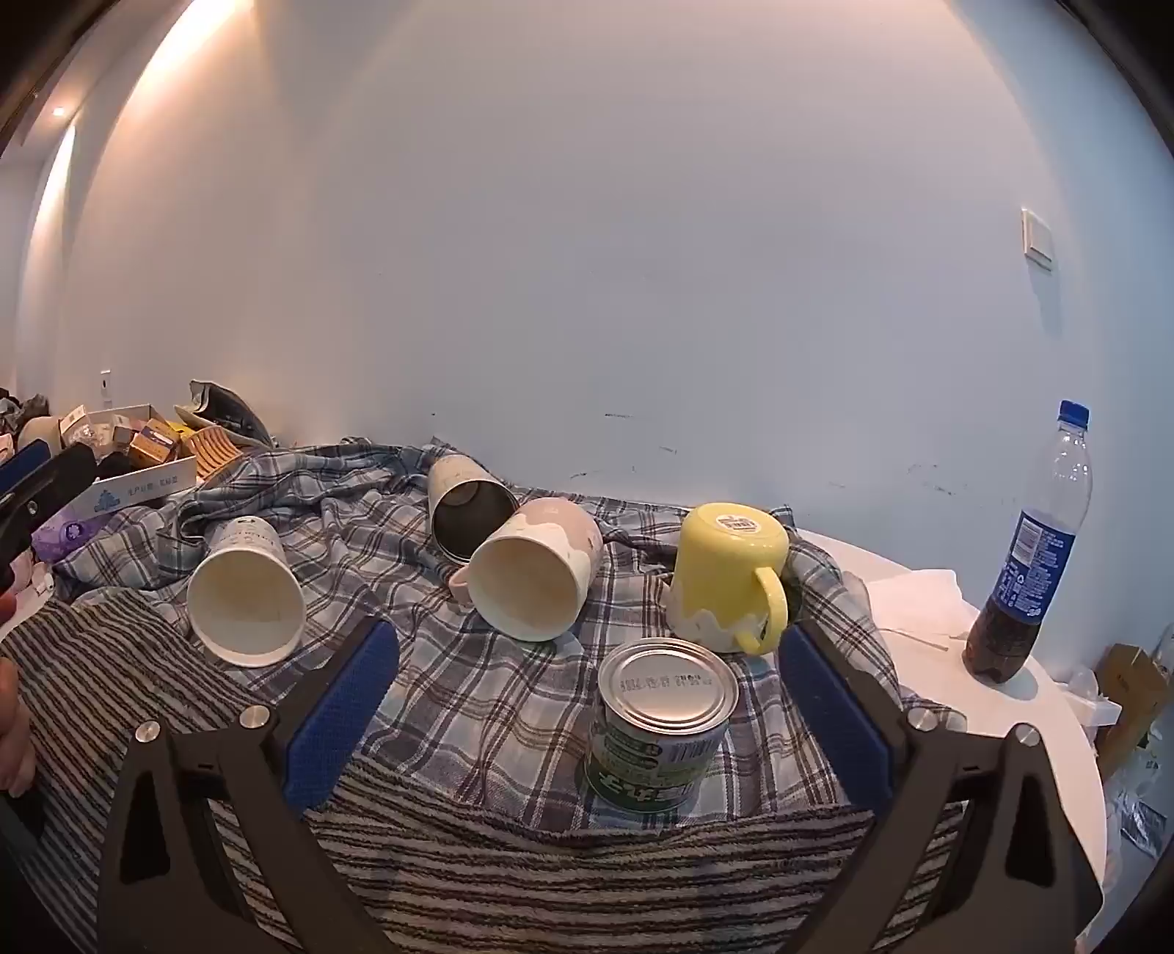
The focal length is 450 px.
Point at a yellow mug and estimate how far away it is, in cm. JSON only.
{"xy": [727, 604], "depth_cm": 30.1}
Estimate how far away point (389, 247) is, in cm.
54.0
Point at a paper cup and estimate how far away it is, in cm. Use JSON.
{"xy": [246, 607], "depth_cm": 25.4}
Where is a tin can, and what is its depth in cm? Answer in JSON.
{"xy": [666, 700], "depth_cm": 17.8}
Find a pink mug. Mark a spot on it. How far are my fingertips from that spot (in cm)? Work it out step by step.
Where the fingertips would meet: pixel (588, 615), depth ≈ 12.9 cm
Pink mug: pixel (532, 574), depth ≈ 29.8 cm
Ahead = object depth - fingertip depth = 29.8 - 12.9 = 16.9 cm
Right of the fingertips ≈ -3.6 cm
Down from the fingertips ≈ 2.0 cm
Total distance = √(ahead² + right² + down²) = √(16.9² + (-3.6)² + 2.0²) = 17.4 cm
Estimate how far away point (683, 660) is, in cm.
20.3
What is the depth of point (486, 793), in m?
0.182
